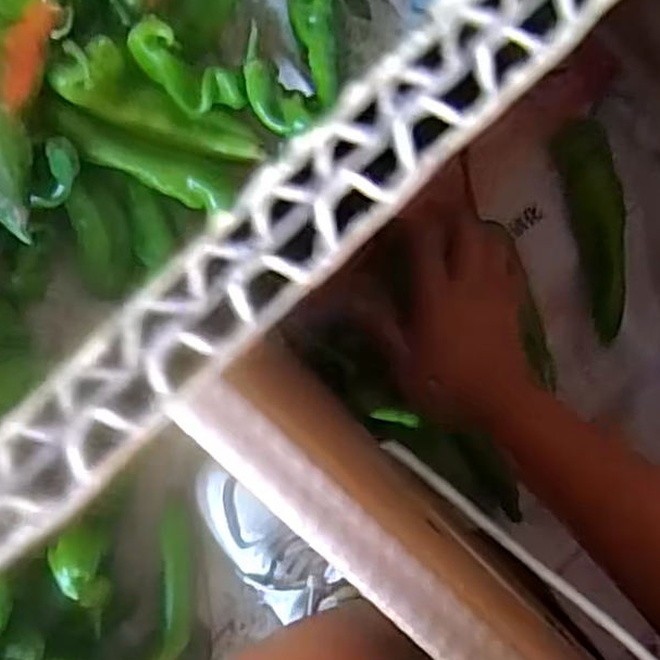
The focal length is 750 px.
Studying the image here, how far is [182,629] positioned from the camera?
629mm

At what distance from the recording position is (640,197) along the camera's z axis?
590 mm

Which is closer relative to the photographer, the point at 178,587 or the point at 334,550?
the point at 334,550

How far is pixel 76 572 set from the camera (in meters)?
0.565

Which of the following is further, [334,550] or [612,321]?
[612,321]

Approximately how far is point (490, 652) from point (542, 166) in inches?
17.28

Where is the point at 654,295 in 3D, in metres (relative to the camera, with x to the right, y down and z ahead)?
(0.270, -0.029, 0.604)

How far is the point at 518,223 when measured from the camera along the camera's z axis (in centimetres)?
60.0

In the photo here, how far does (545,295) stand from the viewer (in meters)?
0.611

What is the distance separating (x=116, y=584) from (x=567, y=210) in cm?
49.3

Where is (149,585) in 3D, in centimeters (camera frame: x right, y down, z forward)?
(-15.3, 21.9, 65.5)

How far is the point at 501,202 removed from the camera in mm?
597

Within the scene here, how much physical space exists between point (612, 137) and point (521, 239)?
0.107 meters

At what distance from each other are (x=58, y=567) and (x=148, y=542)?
9.9 centimetres

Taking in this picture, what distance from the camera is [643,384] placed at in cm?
60.8

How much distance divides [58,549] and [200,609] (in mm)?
143

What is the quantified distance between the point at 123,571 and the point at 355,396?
29.6cm

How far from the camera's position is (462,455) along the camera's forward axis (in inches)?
20.77

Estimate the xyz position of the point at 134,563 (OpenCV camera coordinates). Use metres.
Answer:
(-0.167, 0.201, 0.657)

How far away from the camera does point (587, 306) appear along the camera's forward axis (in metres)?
0.604
